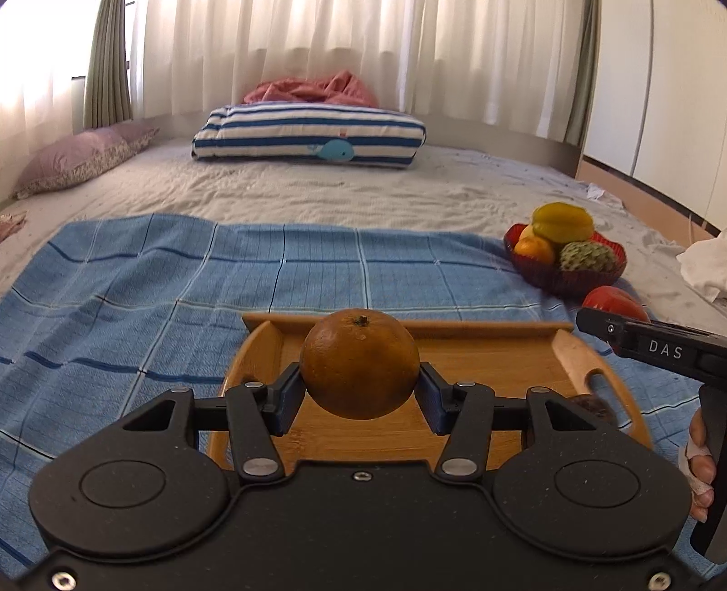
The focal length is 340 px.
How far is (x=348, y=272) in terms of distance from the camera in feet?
1.441

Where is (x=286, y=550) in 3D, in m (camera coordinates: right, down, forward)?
(-0.012, 0.040, 0.039)

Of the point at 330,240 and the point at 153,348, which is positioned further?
the point at 330,240

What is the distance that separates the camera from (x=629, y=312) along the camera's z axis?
191 mm

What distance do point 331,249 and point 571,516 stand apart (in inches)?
18.26

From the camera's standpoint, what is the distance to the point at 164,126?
49.80 inches

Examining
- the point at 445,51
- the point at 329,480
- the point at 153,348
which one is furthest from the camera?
the point at 445,51

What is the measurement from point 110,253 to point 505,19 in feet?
5.653

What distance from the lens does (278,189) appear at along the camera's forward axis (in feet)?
2.400

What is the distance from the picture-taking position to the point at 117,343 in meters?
0.273

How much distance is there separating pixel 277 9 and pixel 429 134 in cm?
91.5

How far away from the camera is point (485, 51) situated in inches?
47.84

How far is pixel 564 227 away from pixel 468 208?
296mm

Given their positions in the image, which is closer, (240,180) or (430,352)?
(430,352)

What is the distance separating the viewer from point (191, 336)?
30.9cm

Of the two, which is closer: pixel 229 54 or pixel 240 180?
pixel 240 180

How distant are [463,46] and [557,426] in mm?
1653

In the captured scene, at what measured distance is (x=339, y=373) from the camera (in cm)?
12.4

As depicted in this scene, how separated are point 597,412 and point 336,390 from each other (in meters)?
0.225

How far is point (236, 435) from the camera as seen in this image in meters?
0.071

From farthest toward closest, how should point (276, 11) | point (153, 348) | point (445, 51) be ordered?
1. point (445, 51)
2. point (276, 11)
3. point (153, 348)

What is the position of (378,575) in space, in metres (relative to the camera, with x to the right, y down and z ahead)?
(0.002, 0.041, 0.035)

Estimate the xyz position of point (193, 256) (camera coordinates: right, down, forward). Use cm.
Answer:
(-23.5, -4.2, 42.8)
